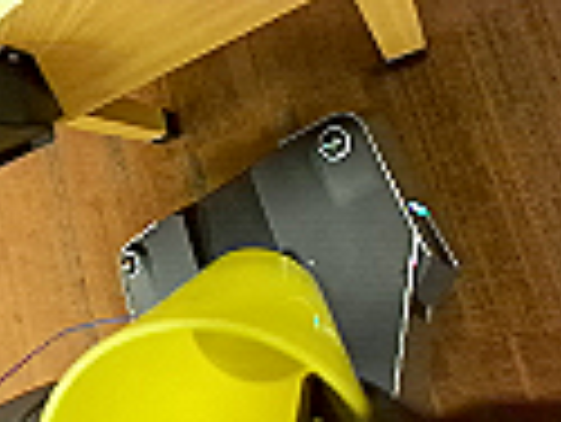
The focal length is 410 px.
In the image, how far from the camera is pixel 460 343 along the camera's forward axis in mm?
855

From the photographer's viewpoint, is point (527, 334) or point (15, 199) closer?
point (527, 334)

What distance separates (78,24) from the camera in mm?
272

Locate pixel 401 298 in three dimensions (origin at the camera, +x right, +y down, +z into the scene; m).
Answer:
(0.177, 0.128, 0.597)

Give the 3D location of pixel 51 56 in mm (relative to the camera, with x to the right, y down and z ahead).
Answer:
(-173, -117, 302)

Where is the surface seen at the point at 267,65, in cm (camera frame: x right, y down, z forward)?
(-3.4, -37.4, 103.7)

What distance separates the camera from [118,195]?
4.285ft

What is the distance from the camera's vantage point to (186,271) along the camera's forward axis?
815 mm

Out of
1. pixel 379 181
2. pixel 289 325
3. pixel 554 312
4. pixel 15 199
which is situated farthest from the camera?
pixel 15 199

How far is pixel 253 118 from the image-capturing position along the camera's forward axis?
1062 mm

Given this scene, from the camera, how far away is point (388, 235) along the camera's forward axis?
2.007 ft

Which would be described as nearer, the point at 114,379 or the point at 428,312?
the point at 114,379

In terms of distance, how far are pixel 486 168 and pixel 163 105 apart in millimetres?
882

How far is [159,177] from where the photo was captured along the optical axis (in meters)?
1.222

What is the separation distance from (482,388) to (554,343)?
0.165m

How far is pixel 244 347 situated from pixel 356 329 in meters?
0.500

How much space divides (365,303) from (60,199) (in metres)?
1.246

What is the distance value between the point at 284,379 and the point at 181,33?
0.261m

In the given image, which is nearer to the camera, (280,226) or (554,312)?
(280,226)

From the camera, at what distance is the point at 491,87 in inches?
31.91

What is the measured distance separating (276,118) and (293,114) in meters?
0.050

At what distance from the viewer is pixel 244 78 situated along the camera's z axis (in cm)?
107.0

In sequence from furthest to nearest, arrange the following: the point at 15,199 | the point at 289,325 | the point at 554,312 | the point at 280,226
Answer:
the point at 15,199, the point at 554,312, the point at 280,226, the point at 289,325
